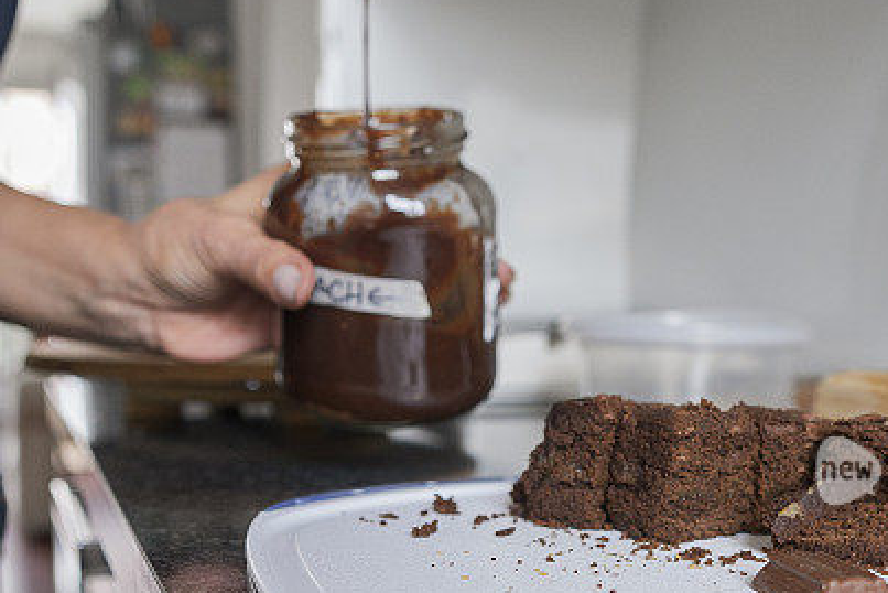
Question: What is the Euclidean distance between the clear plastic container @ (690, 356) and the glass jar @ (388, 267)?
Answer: 24.4 cm

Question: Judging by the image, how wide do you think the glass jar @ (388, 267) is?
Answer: 8.4 cm

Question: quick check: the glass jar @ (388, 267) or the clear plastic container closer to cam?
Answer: The glass jar

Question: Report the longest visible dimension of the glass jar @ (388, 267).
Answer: 12.1 cm

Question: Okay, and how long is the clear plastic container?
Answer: 12.6 cm

